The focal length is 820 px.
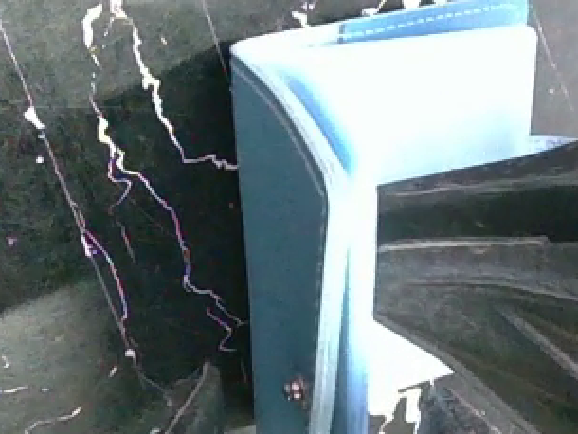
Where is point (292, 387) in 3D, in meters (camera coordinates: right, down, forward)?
(0.001, 0.033, 0.155)

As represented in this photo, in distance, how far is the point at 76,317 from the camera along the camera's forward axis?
0.175 m

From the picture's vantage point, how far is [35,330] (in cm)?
17.1

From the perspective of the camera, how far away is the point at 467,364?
0.538 ft

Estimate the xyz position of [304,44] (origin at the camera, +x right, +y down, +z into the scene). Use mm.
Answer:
(4, -37, 181)

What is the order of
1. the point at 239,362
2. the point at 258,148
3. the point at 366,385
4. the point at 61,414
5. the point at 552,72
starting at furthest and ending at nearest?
the point at 552,72 > the point at 239,362 > the point at 61,414 > the point at 258,148 > the point at 366,385

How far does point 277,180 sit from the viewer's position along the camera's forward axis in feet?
0.502

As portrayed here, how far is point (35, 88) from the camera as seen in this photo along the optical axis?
154 mm

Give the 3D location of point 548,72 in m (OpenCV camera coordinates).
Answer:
(0.075, -0.041, 0.236)

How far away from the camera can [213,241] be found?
18.9cm

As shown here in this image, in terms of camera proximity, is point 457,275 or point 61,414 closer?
point 457,275

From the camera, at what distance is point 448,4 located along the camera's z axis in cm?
20.1

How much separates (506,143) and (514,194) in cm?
5.8

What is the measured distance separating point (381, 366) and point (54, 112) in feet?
0.387

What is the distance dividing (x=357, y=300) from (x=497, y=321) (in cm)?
3.4

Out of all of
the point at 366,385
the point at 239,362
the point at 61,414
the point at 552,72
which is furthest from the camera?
the point at 552,72

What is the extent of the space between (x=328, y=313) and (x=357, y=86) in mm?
69

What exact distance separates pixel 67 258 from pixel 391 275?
6.6 cm

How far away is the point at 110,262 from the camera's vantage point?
176mm

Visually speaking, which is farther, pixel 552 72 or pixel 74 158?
pixel 552 72

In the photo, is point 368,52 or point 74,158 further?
point 368,52

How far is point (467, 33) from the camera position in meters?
0.199

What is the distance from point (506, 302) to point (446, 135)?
0.066m
